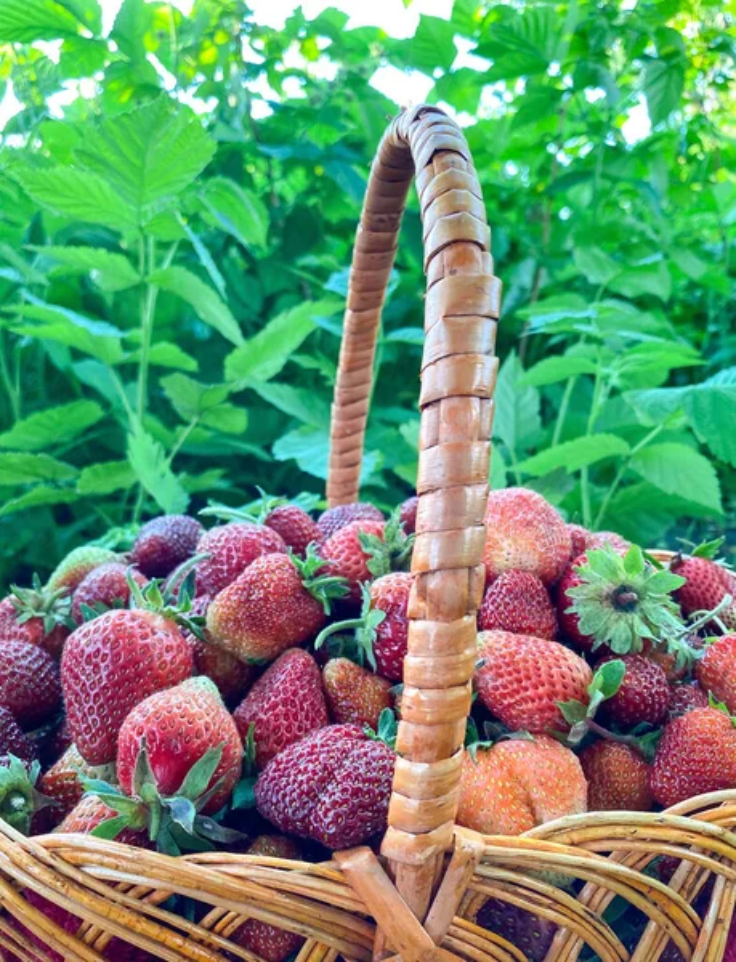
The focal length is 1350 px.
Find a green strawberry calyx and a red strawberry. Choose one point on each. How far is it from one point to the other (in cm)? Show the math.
Green strawberry calyx: pixel (167, 810), depth ≈ 36.9 cm
Red strawberry: pixel (117, 674), depth ≈ 40.6 cm
Difference across the image ≈ 3.8 cm
Depth difference = 40.6 − 36.9 = 3.7 cm
Total distance = √(difference across the image² + depth difference²) = √(3.8² + 3.7²) = 5.3 cm
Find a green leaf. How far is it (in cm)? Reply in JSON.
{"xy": [77, 196], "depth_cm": 61.9}
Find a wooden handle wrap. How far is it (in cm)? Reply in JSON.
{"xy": [436, 465], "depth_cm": 34.7}
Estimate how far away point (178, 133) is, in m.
0.59
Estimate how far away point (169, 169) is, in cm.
60.7
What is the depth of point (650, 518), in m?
0.76
